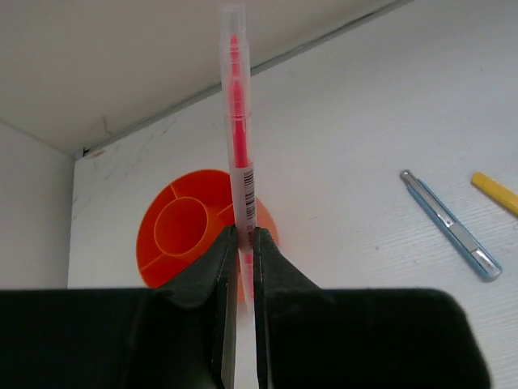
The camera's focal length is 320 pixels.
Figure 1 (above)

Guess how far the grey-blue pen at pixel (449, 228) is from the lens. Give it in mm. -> 328
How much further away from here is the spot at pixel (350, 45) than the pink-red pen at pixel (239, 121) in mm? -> 365
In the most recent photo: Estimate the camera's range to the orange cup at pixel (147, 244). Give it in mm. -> 357
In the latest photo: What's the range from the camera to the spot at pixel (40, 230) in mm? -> 514
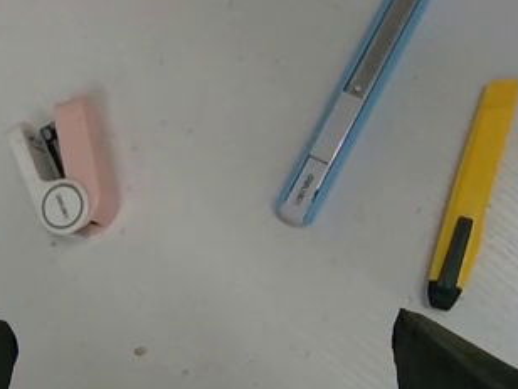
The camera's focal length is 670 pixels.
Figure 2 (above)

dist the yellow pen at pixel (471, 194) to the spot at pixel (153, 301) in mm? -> 150
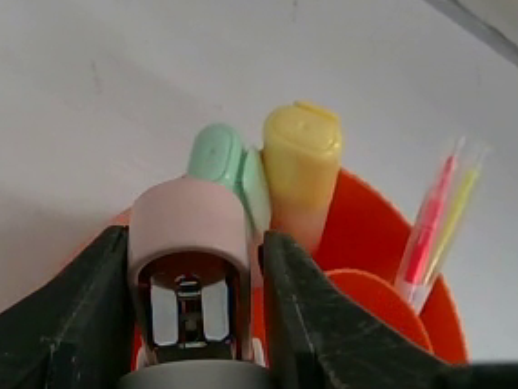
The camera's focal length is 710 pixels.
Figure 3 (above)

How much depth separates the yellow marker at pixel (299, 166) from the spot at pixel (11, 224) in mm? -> 72
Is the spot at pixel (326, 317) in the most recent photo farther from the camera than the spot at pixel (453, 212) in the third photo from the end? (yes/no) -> No
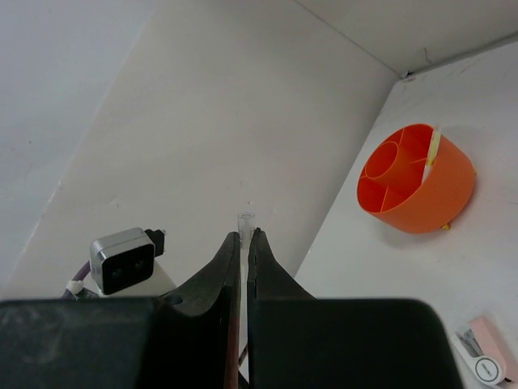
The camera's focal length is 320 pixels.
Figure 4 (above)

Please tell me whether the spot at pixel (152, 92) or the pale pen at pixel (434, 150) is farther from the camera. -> spot at pixel (152, 92)
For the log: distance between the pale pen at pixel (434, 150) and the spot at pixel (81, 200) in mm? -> 650
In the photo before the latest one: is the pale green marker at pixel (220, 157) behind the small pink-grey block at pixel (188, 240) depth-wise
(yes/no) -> Yes
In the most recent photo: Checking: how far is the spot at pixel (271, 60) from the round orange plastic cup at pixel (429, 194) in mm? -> 481
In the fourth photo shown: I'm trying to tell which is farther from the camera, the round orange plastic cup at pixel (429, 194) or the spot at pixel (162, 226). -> spot at pixel (162, 226)
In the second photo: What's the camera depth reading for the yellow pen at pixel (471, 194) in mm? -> 283
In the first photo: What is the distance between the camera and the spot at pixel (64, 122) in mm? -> 559
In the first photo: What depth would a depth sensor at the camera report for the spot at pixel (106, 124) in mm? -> 584
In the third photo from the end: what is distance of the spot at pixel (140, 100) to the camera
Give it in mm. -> 330
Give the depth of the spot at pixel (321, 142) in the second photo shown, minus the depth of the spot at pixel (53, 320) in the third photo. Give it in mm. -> 207
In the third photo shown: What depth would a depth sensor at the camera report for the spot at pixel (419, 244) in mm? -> 250
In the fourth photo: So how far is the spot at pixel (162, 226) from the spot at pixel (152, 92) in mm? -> 286
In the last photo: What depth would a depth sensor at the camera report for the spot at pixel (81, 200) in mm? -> 661
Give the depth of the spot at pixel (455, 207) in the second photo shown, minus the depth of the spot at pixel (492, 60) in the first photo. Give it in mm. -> -107
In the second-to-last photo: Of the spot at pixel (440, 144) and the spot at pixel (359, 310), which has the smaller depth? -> spot at pixel (359, 310)
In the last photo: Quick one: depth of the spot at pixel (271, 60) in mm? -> 722
